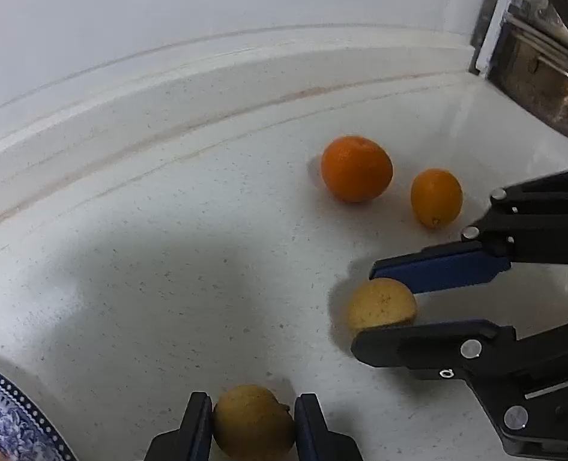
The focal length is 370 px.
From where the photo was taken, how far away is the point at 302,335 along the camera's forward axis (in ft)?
0.488

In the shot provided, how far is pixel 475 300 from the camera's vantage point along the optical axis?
6.92 inches

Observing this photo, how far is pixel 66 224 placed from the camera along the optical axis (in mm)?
179

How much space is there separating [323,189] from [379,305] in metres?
0.100

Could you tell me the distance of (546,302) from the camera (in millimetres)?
185

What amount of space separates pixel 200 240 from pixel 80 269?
0.062m

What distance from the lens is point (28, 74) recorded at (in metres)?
0.158

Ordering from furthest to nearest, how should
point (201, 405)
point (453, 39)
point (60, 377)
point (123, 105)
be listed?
point (453, 39) → point (123, 105) → point (60, 377) → point (201, 405)

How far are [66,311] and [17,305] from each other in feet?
0.098

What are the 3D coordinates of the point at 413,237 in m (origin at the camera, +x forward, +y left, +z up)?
(0.202, -0.074, -0.002)

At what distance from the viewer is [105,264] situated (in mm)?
163

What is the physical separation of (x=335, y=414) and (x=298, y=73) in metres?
0.260

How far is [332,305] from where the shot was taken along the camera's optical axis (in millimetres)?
162

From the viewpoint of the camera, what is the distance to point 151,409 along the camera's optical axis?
118 millimetres

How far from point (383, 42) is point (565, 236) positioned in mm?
304

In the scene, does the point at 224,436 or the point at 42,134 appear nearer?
the point at 224,436

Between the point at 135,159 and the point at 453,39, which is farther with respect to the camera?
the point at 453,39

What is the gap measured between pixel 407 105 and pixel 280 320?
0.278 metres

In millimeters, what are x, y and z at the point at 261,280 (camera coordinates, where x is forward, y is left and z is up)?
(167, 10, -23)

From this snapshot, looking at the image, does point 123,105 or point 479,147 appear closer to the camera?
point 123,105

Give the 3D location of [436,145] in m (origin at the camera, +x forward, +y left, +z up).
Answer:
(0.289, -0.127, 0.076)

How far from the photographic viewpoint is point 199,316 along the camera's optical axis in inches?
5.88

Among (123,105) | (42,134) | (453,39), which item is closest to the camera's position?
(42,134)
